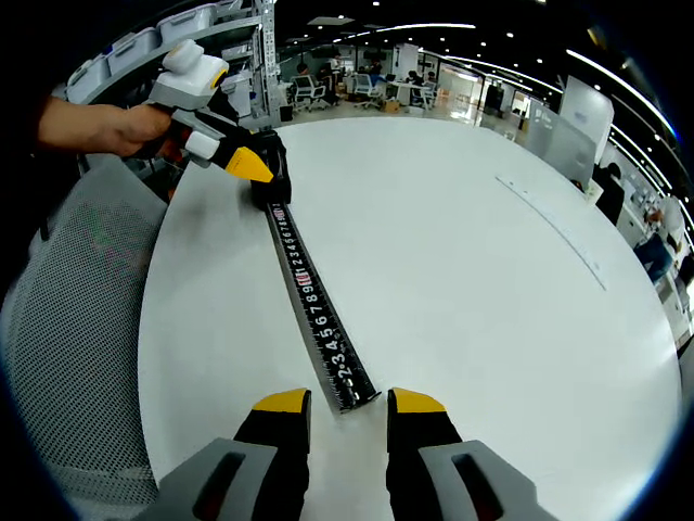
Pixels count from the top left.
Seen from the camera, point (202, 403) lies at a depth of one hundred eighteen millimetres.
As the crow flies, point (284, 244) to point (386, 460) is one hundred eighty-eight millimetres.
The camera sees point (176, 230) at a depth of two hundred thirty millimetres.
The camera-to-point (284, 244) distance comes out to two hundred one millimetres.
